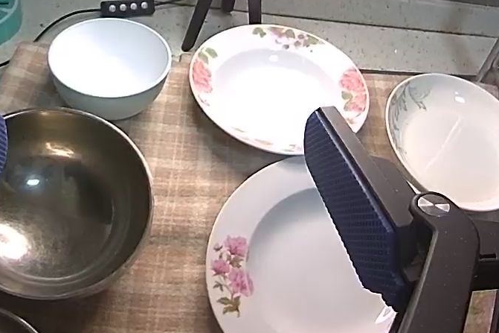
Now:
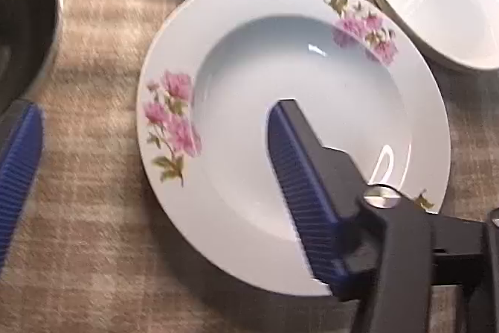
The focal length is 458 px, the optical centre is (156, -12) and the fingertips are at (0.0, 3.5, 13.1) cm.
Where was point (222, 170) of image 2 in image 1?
[270, 305]
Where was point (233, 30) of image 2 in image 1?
[280, 202]
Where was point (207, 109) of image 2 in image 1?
[259, 262]
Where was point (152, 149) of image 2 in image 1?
[216, 292]
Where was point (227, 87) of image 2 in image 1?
[275, 246]
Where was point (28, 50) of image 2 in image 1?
[127, 226]
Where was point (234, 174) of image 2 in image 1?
[279, 307]
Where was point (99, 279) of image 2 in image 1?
out of view
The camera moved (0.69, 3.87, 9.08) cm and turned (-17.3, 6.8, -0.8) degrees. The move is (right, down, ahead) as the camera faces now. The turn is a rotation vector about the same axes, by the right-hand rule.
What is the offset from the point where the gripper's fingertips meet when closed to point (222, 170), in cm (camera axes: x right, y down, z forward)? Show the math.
In image 1: (270, 305)
Lens distortion: too large to triangulate
Estimated depth ≈ 23.5 cm
Right of the camera ≈ 3.6 cm
Down from the camera ≈ 10.0 cm
Offset = (right, down, depth) - fingertips = (3.6, 10.0, 23.5) - (0.0, 3.5, 13.1) = (3.6, 6.5, 10.4) cm
Between the fingers? no
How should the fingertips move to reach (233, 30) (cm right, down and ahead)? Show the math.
In image 1: (280, 202)
Lens distortion: too large to triangulate
Estimated depth ≈ 27.7 cm
Right of the camera = (x - centre x) * depth / focal length = (233 - 156) * 27.7 / 458 = 4.7 cm
Down from the camera = (y - centre y) * depth / focal length = (30 - (-12)) * 27.7 / 458 = 2.5 cm
Offset = (right, down, depth) - fingertips = (4.7, 2.5, 27.7) - (0.0, 3.5, 13.1) = (4.7, -1.0, 14.6) cm
Between the fingers? no
